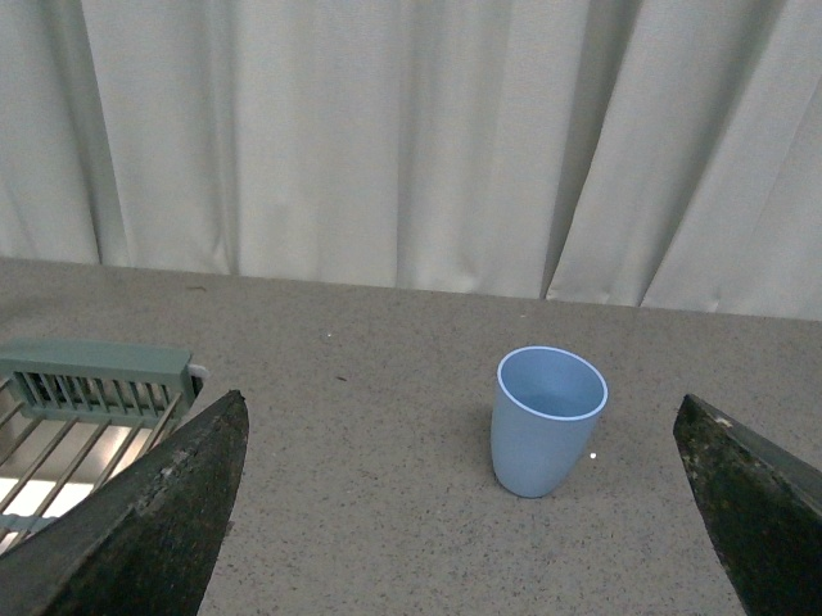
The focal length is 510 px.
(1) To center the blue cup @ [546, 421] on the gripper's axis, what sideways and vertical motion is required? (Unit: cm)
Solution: 8.2 cm right, 16.2 cm down
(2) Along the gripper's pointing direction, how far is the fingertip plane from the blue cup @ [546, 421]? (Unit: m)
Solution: roughly 0.183 m
